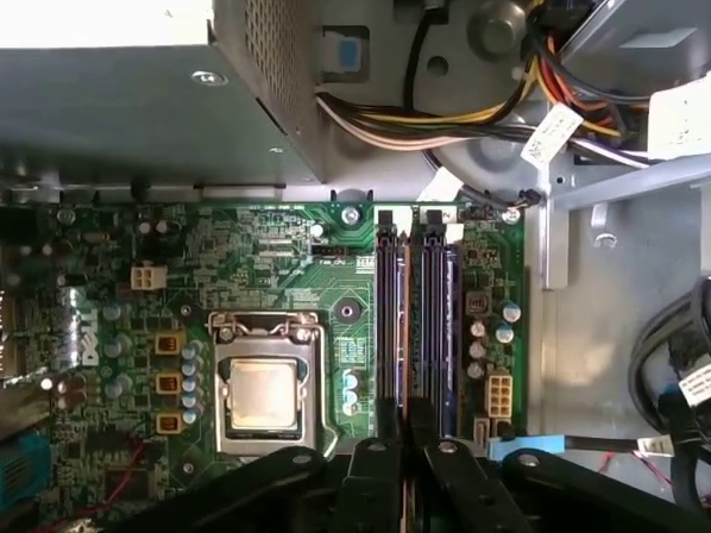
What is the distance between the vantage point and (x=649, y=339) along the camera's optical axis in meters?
0.22

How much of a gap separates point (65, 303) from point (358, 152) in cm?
15.4

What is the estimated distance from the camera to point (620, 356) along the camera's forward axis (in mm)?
227

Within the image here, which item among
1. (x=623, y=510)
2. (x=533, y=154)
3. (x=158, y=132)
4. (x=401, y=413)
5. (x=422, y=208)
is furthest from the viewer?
(x=422, y=208)

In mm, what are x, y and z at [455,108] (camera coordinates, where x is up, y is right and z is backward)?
(73, 47, -219)

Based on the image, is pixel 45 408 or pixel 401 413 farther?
pixel 45 408

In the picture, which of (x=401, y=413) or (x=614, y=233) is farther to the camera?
(x=614, y=233)

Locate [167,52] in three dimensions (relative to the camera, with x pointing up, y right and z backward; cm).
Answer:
(3.4, -3.0, -7.5)

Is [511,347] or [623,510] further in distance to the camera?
[511,347]

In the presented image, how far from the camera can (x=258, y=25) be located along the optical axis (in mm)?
99

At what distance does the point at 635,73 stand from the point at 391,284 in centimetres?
12.6

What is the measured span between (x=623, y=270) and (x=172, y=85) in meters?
0.22

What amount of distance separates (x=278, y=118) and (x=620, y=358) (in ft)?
0.66

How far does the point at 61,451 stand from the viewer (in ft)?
0.73

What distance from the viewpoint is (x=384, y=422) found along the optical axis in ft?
0.46

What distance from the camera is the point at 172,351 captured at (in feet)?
0.69

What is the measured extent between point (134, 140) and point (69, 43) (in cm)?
6.6

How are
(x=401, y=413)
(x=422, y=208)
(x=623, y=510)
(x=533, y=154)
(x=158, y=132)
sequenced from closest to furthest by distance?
(x=623, y=510)
(x=158, y=132)
(x=401, y=413)
(x=533, y=154)
(x=422, y=208)

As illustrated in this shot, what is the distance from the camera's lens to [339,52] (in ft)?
0.72

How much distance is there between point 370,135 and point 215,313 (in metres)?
0.11

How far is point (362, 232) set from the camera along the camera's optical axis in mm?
213

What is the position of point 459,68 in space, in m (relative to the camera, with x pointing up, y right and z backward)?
(0.093, 0.049, -0.219)

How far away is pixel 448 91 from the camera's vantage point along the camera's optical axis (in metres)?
0.22
